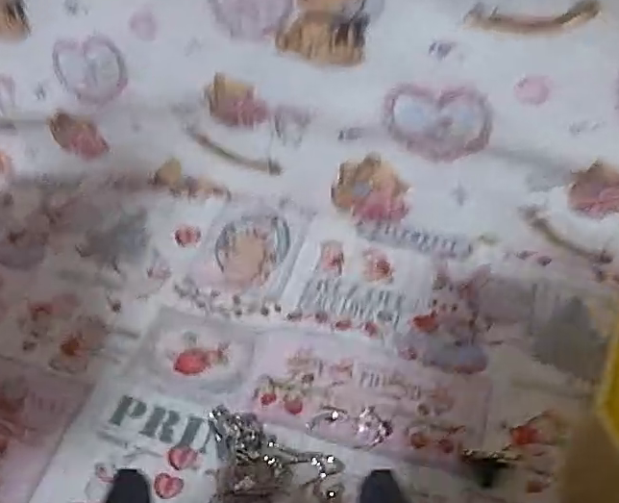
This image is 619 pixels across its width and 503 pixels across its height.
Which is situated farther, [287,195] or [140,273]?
[287,195]

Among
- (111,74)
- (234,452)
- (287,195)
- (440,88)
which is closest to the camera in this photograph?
(234,452)

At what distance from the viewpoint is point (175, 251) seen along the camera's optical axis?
0.721ft

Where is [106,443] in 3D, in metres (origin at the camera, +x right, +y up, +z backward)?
(-0.061, -0.057, -0.163)

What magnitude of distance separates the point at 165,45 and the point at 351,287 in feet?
0.351

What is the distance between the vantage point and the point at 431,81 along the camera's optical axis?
17.9cm

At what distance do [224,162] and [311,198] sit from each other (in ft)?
0.123

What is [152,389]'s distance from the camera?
0.177m

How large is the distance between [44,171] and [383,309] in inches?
6.94

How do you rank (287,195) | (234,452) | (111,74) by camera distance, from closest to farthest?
(234,452)
(111,74)
(287,195)

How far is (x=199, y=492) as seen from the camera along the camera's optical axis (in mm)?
150

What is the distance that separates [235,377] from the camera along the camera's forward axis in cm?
17.9

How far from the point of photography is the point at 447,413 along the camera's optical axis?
16.7 centimetres

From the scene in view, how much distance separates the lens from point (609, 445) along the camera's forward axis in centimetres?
11.8

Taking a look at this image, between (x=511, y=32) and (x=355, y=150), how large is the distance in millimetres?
72

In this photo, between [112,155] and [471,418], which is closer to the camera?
[471,418]

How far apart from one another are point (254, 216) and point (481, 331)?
97mm

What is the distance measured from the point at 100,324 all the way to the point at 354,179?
10.6 cm

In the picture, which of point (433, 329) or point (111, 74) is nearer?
point (433, 329)

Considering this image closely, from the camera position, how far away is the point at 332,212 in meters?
0.230

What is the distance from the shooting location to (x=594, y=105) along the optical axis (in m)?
0.165

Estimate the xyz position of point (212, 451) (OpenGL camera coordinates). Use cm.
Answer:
(-2.7, -5.7, -15.9)

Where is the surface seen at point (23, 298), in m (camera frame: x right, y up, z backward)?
(-0.109, -0.016, -0.206)
